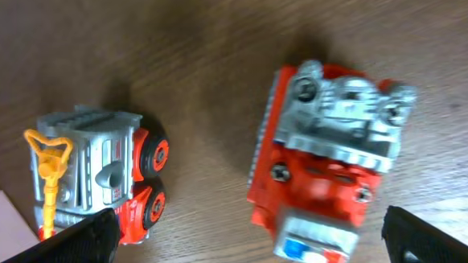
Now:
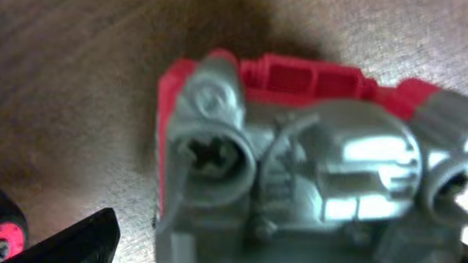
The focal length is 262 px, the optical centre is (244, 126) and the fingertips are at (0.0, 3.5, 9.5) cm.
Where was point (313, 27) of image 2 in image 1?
[350, 59]
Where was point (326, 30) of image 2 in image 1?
[357, 61]
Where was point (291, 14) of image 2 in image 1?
[340, 51]
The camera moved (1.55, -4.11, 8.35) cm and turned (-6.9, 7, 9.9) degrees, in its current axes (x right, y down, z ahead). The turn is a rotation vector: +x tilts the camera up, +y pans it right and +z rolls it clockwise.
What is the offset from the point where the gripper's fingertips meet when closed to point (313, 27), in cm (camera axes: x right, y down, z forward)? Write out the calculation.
Same point in image 1: (350, 59)
Lens distortion: small, but the point shifts too little to triangulate reliably
Estimated depth ≈ 8.6 cm
Right of the camera = (x - centre x) · depth / focal length = (313 - 244) · 8.6 / 262 = 2.3 cm
Down from the camera = (y - centre y) · depth / focal length = (27 - 126) · 8.6 / 262 = -3.2 cm
From the fingertips = (right, down, depth) - fingertips = (2.3, -3.2, 8.6) - (0.0, 3.5, 9.5) = (2.3, -6.7, -0.9) cm
Between the fingers? no
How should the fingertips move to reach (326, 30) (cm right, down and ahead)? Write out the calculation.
Same point in image 1: (357, 61)
Lens distortion: small
With the camera's turn undone = (357, 61) rotated by (6.9, -7, -9.9) degrees = (309, 14)
Shift in x = 309 - 326 = -17 px
Pixels from centre = 309 - 244 = 65 px
Depth = (focal length · move right - pixels from centre · move ahead) / shift = (262 · 1.55 - 65 · 8.35) / (-17) = (406.1 - 542.75) / (-17) = -136.65 / (-17) = 8.0 cm
Right of the camera = (x - centre x) · depth / focal length = (326 - 244) · 8.0 / 262 = 2.5 cm
Down from the camera = (y - centre y) · depth / focal length = (30 - 126) · 8.0 / 262 = -2.9 cm
From the fingertips = (right, down, depth) - fingertips = (2.5, -2.9, 8.0) - (0.0, 3.5, 9.5) = (2.5, -6.4, -1.5) cm
Between the fingers? no
